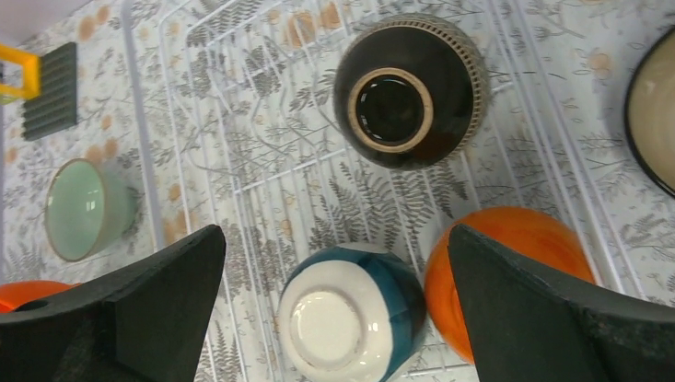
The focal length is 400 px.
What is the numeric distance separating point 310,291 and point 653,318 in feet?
0.779

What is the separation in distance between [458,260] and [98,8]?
65.7 cm

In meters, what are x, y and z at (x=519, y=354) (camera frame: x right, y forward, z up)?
(0.043, 0.093, -0.038)

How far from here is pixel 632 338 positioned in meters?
0.057

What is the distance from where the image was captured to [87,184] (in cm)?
49.5

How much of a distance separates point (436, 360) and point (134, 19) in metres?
0.557

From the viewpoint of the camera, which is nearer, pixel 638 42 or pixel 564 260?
pixel 564 260

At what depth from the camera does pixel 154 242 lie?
483 millimetres

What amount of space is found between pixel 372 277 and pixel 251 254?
182 mm

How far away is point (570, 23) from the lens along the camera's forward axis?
298 millimetres

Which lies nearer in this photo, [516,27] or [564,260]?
[564,260]

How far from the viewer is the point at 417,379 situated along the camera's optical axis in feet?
1.090

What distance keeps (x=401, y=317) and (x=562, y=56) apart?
229 mm

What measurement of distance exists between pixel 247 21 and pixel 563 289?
0.444m

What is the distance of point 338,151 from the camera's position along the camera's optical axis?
0.380 m

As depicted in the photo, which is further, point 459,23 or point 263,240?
point 263,240

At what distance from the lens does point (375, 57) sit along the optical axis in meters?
0.246

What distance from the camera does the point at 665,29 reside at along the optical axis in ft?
0.890

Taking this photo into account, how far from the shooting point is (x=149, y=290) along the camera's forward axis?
0.303ft

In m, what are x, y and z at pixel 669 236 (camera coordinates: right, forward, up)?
(0.222, 0.263, -0.030)

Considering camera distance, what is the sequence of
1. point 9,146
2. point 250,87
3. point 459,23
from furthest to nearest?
1. point 9,146
2. point 250,87
3. point 459,23

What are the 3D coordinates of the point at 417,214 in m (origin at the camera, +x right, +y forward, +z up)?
(0.069, 0.342, -0.020)

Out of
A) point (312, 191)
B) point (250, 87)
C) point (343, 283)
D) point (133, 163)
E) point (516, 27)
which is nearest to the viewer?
point (343, 283)
